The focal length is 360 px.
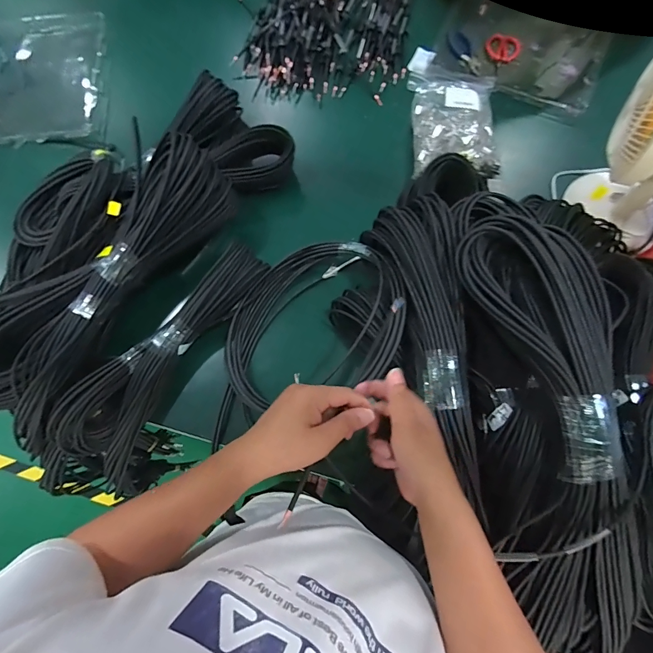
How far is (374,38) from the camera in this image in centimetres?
84.3

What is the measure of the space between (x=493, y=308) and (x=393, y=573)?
0.339 m

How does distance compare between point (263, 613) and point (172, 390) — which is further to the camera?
point (172, 390)

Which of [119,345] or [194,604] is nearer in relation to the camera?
[194,604]

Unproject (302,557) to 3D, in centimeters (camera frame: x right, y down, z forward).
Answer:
(-2.1, 20.4, 31.8)

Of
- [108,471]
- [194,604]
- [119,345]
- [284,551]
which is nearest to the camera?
[194,604]

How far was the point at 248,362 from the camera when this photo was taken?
2.214 feet

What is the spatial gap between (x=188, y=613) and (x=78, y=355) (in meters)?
0.509

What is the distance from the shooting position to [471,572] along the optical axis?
12.73 inches

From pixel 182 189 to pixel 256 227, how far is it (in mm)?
178

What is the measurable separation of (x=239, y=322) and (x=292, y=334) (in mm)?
102

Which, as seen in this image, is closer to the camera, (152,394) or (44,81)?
(152,394)

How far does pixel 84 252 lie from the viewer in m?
0.629

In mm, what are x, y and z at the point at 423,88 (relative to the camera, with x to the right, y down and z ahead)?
(206, -507, 778)

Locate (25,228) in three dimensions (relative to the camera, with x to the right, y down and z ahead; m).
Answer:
(-0.549, -0.177, 0.655)

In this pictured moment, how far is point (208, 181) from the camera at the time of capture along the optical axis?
2.053 feet

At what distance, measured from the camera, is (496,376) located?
52.5cm

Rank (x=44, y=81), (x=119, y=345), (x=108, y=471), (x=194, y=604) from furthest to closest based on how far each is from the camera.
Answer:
(x=44, y=81)
(x=119, y=345)
(x=108, y=471)
(x=194, y=604)

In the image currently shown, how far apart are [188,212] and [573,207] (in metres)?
0.650

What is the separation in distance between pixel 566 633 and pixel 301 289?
61.1 cm

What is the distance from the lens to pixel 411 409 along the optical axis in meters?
0.369

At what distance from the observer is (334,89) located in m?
0.829

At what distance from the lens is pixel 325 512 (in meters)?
0.423
